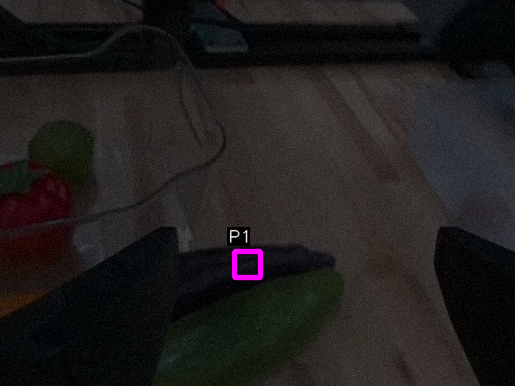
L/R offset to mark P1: 2.9 centimetres to the left
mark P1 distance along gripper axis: 16.9 centimetres
